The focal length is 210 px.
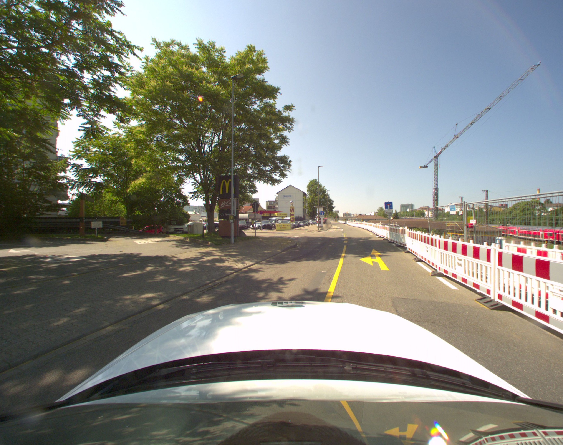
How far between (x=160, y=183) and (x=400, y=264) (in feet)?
63.1

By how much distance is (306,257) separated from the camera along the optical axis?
9.33m

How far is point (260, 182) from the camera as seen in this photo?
1972 cm

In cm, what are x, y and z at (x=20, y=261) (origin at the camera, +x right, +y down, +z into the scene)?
(-954, 144, 760)

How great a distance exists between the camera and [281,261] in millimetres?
8371

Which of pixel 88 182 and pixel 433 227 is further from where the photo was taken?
pixel 88 182

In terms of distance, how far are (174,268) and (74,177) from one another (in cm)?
2226

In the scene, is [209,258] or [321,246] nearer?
[209,258]

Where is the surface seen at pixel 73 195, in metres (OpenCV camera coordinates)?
(-24.47, -2.96, 24.35)

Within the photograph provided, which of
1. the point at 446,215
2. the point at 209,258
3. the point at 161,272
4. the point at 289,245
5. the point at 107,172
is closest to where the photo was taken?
the point at 161,272

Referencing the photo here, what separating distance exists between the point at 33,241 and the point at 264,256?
16085mm

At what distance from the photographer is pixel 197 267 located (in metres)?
6.93

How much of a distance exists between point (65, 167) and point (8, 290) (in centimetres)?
1722

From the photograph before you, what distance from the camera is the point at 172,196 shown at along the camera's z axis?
75.9 ft

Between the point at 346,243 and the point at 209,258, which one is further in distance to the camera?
the point at 346,243

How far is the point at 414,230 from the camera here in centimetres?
861

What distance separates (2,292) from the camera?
4308mm

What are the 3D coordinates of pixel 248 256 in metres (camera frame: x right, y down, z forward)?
(-1.58, 1.51, 9.02)

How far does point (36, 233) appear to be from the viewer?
59.9ft

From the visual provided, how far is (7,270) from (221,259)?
19.3 feet

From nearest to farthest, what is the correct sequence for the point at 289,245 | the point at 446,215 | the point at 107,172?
the point at 446,215
the point at 289,245
the point at 107,172

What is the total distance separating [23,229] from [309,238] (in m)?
21.5

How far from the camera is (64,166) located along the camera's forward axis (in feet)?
51.9
